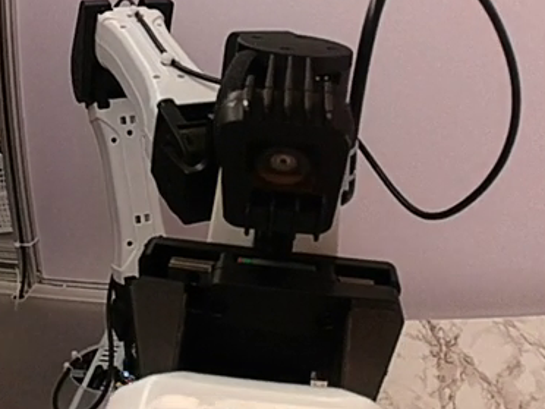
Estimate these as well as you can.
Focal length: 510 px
The surface at (188,274) appears at a camera distance of 176 mm.
Measured from the camera, the surface at (75,195) is 742 mm away.
Relative to the camera, the surface at (328,25) sits at a depth of 664 mm.
The depth of the surface at (525,254) is 799 mm.
